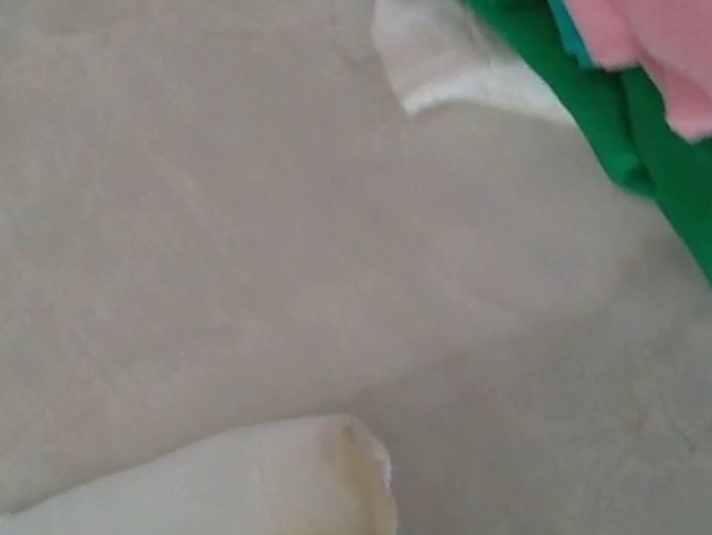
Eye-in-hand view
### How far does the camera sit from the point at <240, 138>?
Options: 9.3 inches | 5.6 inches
9.3 inches

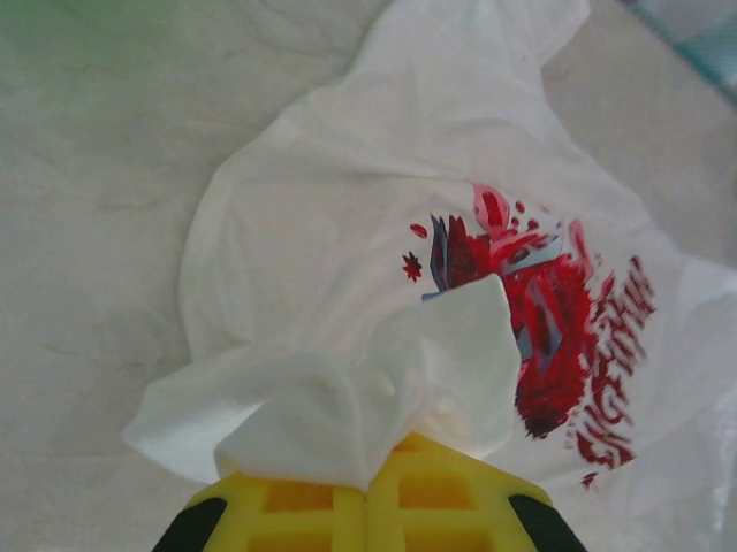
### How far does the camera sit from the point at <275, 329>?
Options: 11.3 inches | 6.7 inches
11.3 inches

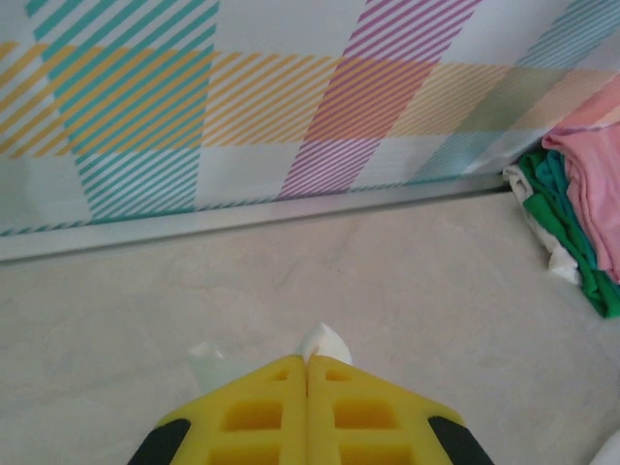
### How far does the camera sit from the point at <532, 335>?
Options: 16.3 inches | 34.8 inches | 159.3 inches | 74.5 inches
16.3 inches

